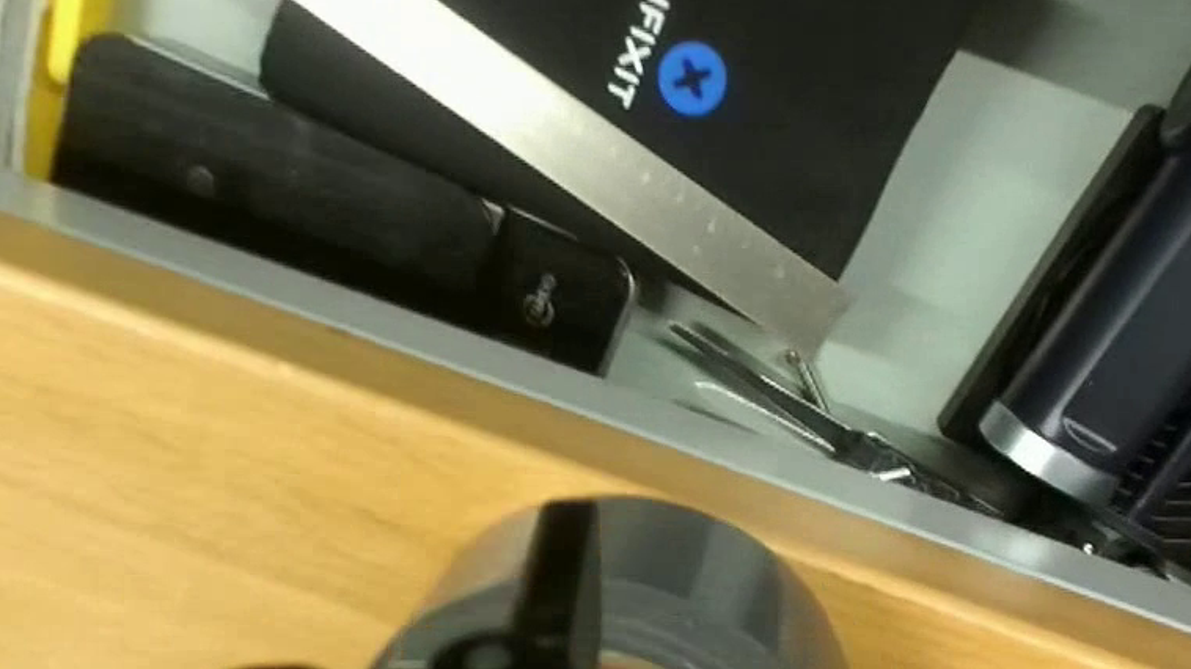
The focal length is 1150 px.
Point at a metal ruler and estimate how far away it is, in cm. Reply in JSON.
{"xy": [546, 107], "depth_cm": 36.9}
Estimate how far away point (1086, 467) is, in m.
0.375
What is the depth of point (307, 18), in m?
0.372
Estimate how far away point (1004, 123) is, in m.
0.388
